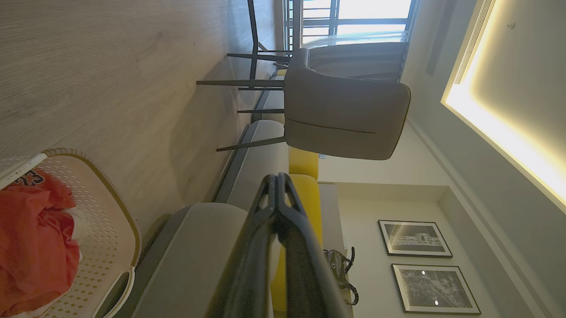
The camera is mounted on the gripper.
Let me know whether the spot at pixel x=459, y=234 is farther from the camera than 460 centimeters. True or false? false
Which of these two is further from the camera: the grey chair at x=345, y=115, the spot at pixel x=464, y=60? the spot at pixel x=464, y=60
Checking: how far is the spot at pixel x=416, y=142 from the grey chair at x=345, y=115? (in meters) 3.018 meters
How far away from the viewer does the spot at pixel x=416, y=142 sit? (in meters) 3.363 meters
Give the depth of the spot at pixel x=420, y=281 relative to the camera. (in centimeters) 215.9 centimeters
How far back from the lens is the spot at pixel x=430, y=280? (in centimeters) 215.3 centimeters
